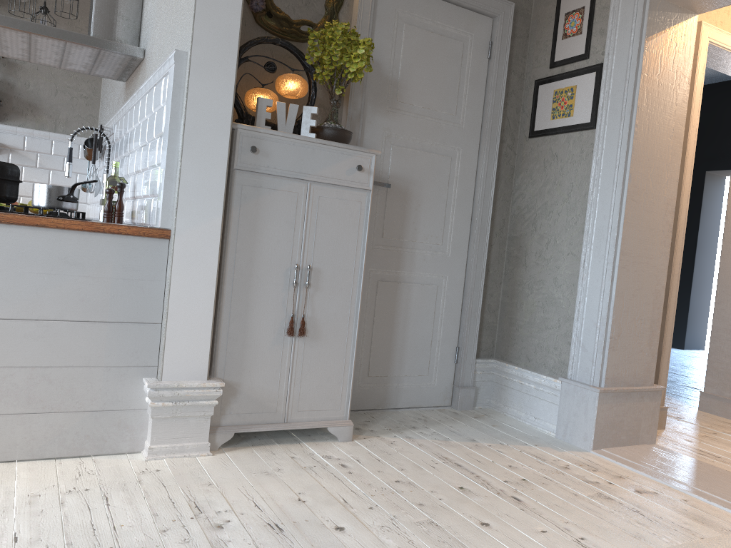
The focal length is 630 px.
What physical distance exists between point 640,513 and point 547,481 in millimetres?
367

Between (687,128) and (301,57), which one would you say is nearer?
(301,57)

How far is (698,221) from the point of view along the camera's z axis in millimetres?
7800

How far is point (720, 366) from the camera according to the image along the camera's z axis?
4158 mm

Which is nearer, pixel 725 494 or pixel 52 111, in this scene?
pixel 725 494

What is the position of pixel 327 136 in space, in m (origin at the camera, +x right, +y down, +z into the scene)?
(-0.29, -0.60, 2.77)

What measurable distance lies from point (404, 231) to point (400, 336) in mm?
561

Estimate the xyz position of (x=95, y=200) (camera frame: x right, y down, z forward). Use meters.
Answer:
(-2.17, -0.54, 4.61)

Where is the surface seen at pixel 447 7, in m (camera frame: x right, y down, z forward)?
(0.29, -1.42, 3.36)

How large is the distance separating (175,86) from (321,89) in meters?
0.88

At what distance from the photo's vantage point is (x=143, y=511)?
1.91 meters

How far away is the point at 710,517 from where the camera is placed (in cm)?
234

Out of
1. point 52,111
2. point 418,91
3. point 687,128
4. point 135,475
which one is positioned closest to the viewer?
point 135,475

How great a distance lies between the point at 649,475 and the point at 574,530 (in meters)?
0.81

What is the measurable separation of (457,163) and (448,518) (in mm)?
1992

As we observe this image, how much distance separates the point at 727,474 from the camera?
9.33 feet

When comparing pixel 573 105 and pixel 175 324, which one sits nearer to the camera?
pixel 175 324

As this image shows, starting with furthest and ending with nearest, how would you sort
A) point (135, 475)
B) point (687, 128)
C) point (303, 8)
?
1. point (687, 128)
2. point (303, 8)
3. point (135, 475)

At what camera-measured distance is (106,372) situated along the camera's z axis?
2.31 metres

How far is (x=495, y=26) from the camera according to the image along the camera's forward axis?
351 cm

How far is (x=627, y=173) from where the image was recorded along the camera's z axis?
119 inches

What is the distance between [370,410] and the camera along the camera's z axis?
10.9ft

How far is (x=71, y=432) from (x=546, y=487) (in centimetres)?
179
